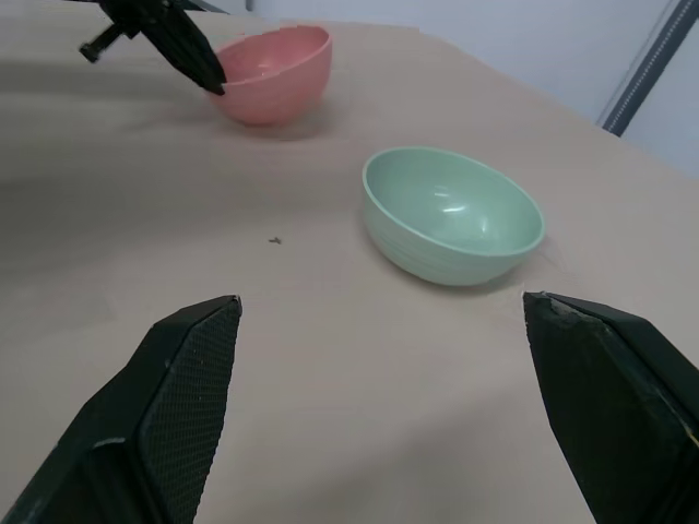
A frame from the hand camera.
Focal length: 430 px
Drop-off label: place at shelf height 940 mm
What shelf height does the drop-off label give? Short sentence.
The label gives a shelf height of 940 mm.
Which one is farther, camera-wise: pixel x=536, y=324 or the green bowl seen at x=452, y=218?
green bowl seen at x=452, y=218
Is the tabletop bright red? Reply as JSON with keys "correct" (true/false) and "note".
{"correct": false, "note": "The tabletop is a pale beige, not bright red."}
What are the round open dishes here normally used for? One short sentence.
They are bowls, normally used for holding or serving food.
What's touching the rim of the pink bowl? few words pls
A black gripper-like tool
